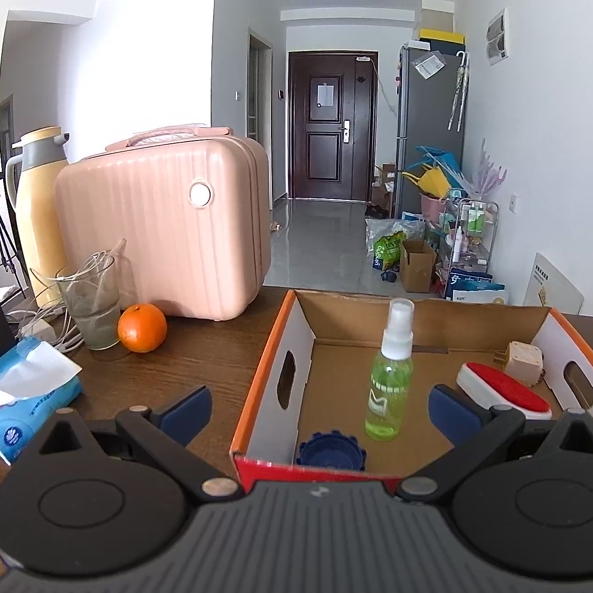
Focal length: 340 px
Input: If you push the white nozzle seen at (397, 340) toward the centre of the photo, on which side of it are you, left or right?
Output: Right.
Input: Suppose a robot drags the white nozzle a little to the left. Relative to the image, is that toward the centre or away from the centre?
Output: Toward the centre.
